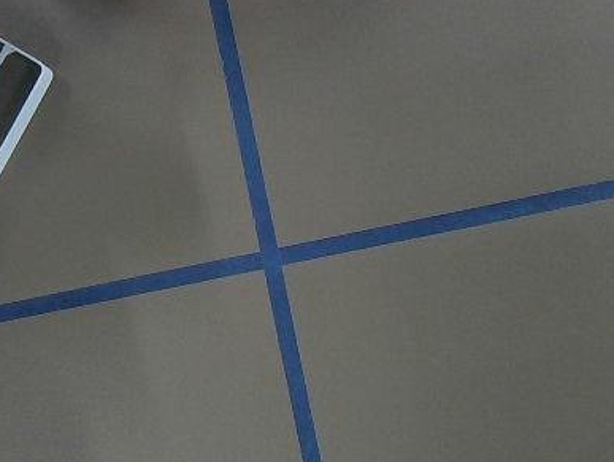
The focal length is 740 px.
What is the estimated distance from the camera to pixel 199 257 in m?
0.404

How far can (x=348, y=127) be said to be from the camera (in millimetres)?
406

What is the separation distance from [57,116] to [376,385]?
0.230 m

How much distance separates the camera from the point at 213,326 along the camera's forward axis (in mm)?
404

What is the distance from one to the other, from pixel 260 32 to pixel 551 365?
0.240 m

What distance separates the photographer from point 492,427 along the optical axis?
40.4 cm

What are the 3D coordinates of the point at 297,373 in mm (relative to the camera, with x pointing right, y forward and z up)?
(-5, 404, -78)

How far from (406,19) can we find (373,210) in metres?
0.105

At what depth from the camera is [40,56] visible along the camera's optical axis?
0.406 m

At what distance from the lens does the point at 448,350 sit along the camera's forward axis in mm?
404

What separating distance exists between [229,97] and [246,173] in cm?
4.3

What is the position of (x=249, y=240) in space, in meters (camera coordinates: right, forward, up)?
(-0.031, 0.405, -0.005)

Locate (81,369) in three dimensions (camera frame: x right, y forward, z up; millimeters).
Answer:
(-125, 403, -77)

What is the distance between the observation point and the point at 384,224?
405 millimetres

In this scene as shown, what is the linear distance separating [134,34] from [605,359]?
1.021ft

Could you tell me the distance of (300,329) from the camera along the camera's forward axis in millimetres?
404

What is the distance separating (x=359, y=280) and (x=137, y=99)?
15.8cm

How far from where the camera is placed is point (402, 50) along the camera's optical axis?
0.407 m
